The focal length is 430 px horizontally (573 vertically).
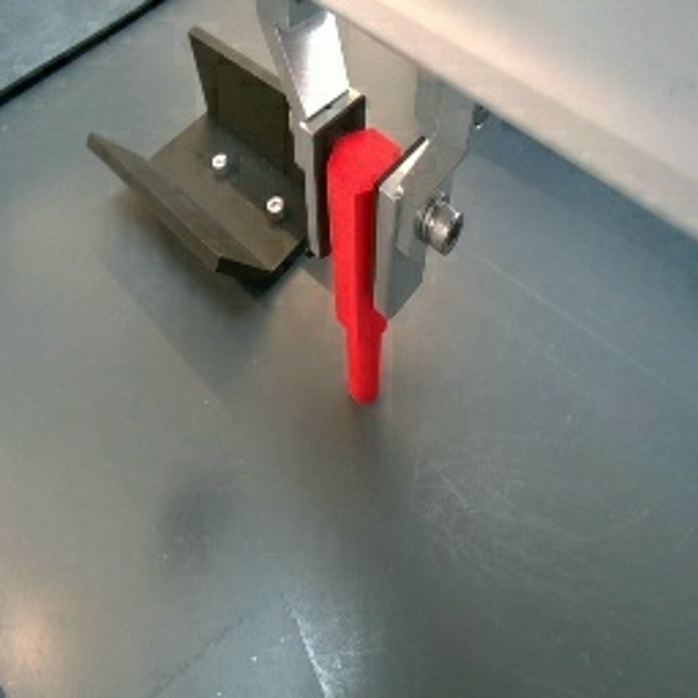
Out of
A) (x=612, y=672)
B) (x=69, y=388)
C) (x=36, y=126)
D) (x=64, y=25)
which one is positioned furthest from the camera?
(x=64, y=25)

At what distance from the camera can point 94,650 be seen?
163 mm

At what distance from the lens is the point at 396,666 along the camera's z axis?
0.509ft

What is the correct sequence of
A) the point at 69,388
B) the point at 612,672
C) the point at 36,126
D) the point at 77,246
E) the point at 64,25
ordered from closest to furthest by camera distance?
the point at 612,672
the point at 69,388
the point at 77,246
the point at 36,126
the point at 64,25

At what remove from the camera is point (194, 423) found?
20.2 cm

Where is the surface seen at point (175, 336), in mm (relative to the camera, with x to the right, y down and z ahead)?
(-88, -5, 225)

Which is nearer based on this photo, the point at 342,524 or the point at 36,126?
the point at 342,524

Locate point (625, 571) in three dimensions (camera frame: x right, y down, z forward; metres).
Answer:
(0.111, 0.065, 0.164)

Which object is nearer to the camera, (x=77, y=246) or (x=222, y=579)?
(x=222, y=579)

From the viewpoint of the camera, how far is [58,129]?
0.310m

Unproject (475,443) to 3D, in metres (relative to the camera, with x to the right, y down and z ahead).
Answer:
(0.060, 0.032, 0.190)

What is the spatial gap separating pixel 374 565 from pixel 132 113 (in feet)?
0.975

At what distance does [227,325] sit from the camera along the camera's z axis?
0.740ft

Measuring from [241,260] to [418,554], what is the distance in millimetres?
132

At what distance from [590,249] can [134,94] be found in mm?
328

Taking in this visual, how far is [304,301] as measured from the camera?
230 millimetres

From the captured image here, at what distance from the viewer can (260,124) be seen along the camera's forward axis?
0.258 metres

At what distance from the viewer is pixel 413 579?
16.8cm

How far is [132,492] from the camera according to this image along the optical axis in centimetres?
18.9

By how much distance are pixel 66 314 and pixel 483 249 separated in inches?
9.23

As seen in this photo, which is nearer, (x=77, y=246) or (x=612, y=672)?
(x=612, y=672)

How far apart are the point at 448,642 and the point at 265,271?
0.508 ft
